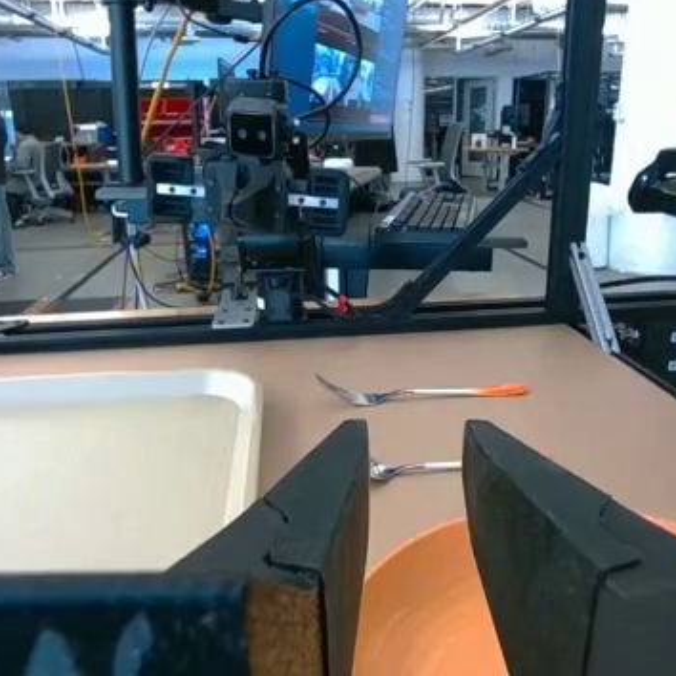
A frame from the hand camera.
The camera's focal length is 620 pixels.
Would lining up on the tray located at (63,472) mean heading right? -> no
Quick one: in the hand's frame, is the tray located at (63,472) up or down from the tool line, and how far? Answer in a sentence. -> You'd move 7.9 inches down.
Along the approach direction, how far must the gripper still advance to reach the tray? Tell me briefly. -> Approximately 12.1 inches.
